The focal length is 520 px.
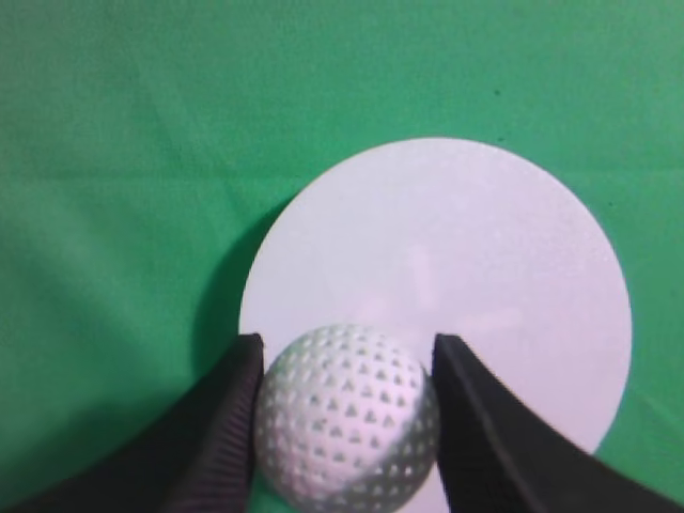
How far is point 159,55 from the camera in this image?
0.625 ft

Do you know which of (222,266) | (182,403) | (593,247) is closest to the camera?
(182,403)

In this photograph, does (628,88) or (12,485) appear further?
(12,485)

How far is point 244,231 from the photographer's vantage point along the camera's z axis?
0.18 m

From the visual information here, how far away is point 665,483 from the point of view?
163mm

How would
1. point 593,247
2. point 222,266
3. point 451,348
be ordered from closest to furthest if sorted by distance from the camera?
point 451,348 < point 593,247 < point 222,266

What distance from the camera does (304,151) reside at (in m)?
0.18

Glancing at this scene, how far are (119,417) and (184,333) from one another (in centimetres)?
3.8

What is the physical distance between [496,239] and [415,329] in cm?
3.8

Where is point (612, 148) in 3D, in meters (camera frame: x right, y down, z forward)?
(0.086, -0.029, 0.169)

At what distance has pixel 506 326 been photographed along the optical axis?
6.51 inches

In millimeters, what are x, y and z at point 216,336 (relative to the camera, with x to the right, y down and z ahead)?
(-44, 34, 184)

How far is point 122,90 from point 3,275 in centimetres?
8.1

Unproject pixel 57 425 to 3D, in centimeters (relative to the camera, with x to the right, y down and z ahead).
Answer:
(-10.2, 6.7, 19.0)

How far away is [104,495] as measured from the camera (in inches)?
2.49

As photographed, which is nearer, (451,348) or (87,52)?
(451,348)

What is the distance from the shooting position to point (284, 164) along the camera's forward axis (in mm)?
183

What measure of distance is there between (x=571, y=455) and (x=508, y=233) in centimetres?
9.9

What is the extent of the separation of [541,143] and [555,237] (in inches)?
1.24

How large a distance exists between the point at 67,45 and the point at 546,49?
0.17 metres

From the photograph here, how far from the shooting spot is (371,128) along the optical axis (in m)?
0.18

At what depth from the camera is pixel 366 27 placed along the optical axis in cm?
18.2

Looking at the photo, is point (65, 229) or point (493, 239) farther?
point (65, 229)
